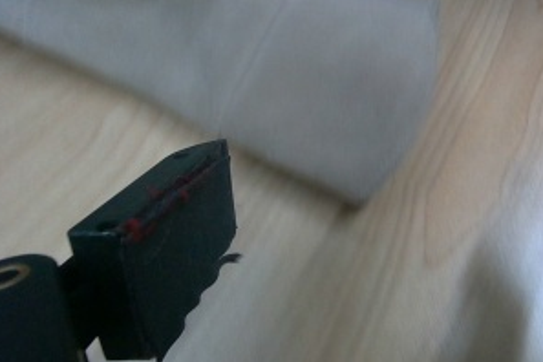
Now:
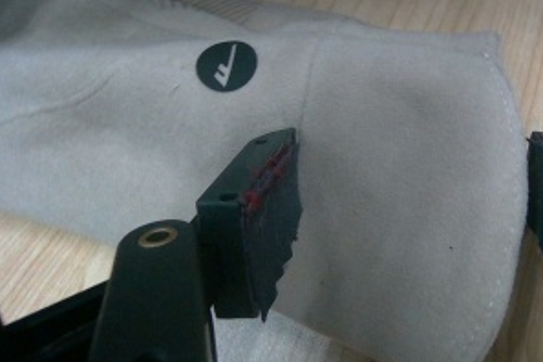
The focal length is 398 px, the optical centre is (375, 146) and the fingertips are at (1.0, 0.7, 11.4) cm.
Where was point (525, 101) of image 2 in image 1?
[445, 68]
